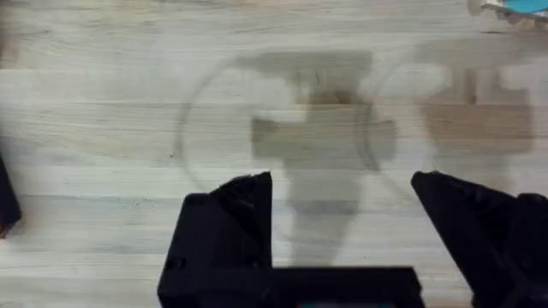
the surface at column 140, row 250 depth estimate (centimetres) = 48
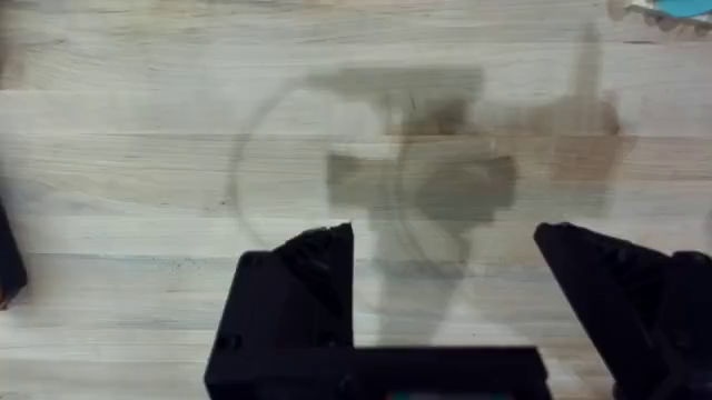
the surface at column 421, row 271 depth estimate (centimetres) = 45
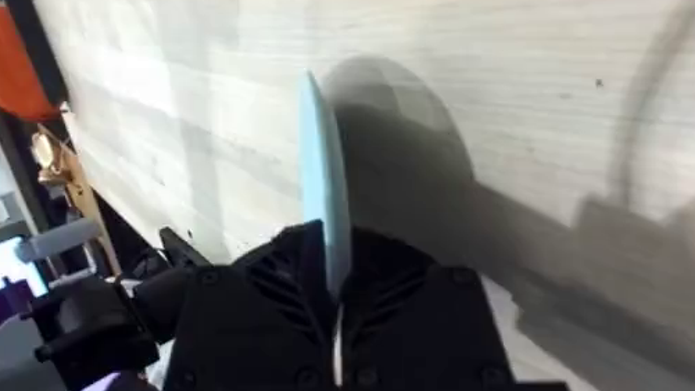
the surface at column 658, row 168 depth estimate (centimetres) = 13
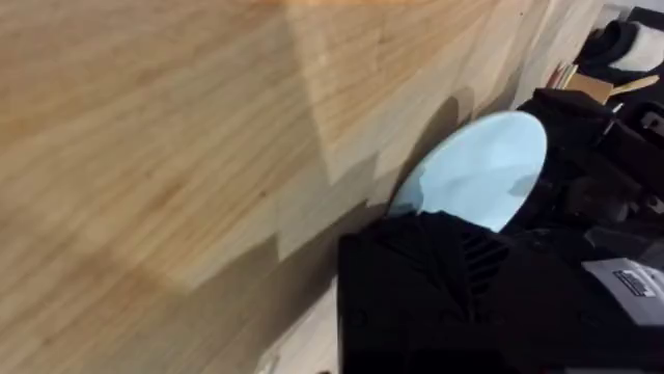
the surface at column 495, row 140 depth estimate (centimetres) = 19
